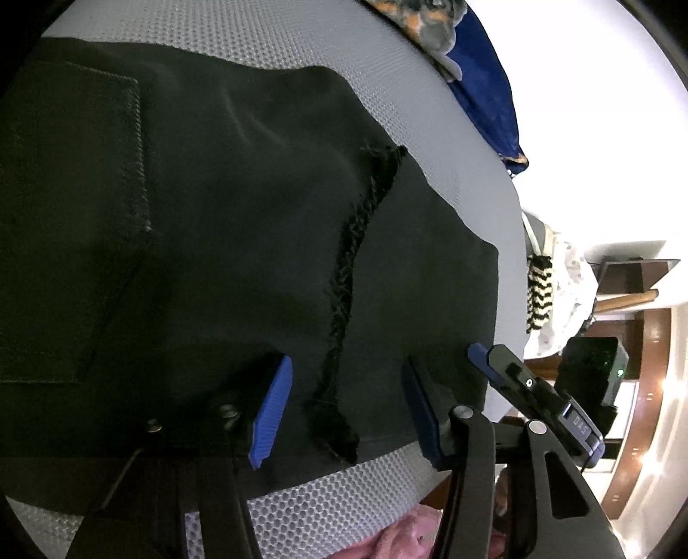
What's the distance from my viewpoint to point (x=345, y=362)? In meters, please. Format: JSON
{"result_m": 0.141}
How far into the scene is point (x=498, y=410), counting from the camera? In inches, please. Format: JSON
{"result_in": 15.1}
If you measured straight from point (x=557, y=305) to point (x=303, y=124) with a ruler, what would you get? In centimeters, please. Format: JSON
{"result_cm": 126.6}
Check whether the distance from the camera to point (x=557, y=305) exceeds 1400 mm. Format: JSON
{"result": false}
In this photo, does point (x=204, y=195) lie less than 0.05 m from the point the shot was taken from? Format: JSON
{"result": false}
